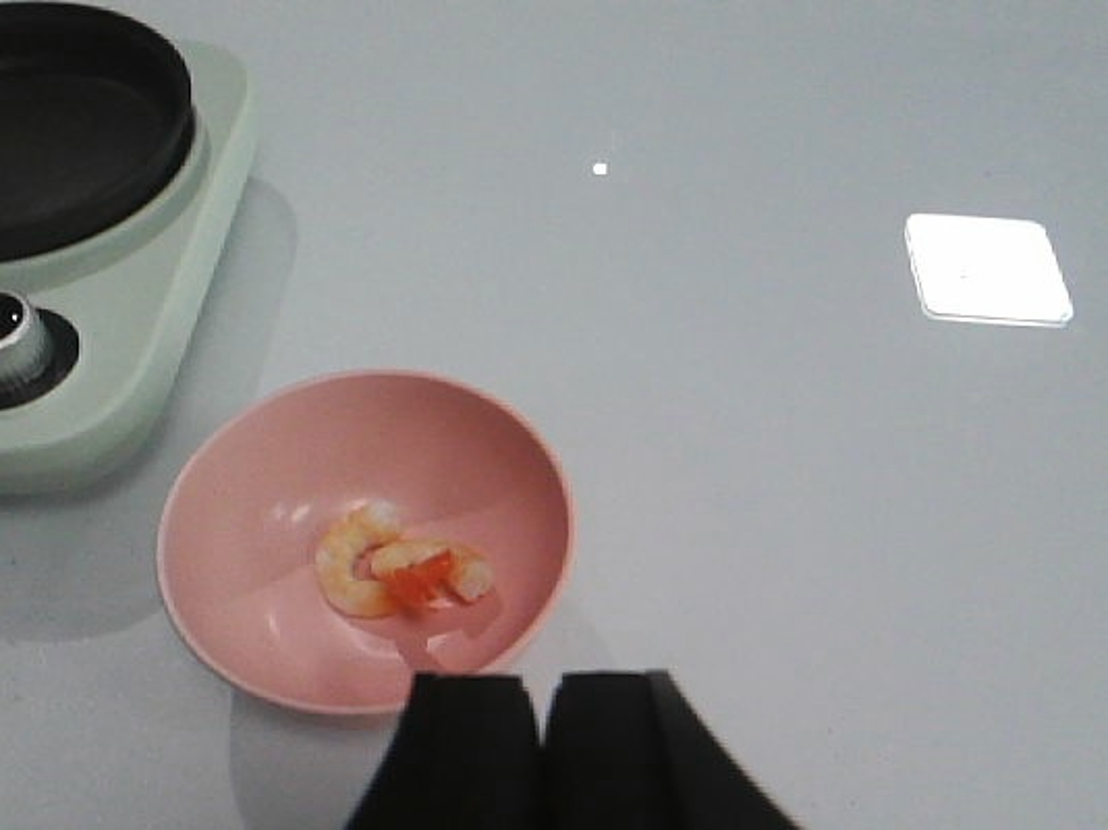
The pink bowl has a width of 5.2 in.
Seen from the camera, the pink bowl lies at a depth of 15.0 in.
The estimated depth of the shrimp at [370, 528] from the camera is 14.8 in.
